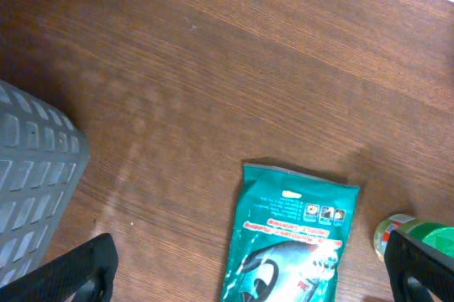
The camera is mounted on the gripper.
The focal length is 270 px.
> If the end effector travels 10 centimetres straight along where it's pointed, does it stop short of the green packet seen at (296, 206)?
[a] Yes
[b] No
a
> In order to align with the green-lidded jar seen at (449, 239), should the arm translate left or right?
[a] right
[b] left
a
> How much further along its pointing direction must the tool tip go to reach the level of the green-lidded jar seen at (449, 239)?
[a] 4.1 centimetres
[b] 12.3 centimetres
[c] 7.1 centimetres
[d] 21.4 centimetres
b
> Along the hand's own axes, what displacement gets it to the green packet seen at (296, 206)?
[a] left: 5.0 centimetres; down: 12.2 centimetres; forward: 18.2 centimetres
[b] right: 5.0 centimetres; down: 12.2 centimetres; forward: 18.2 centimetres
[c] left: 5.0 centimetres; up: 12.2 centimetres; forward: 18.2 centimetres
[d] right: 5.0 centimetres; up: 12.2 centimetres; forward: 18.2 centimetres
b
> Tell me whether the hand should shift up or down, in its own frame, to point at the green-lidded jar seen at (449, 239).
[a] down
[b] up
a
